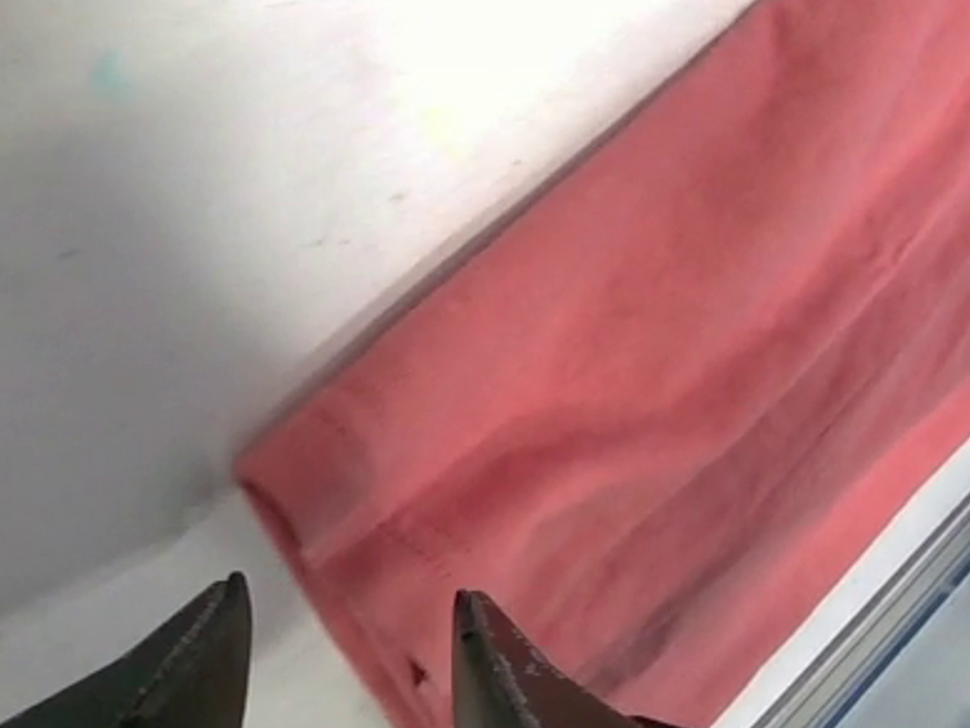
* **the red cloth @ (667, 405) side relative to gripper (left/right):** right
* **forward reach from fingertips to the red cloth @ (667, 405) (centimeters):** 7.5
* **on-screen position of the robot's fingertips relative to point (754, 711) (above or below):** above
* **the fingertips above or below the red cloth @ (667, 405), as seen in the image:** below
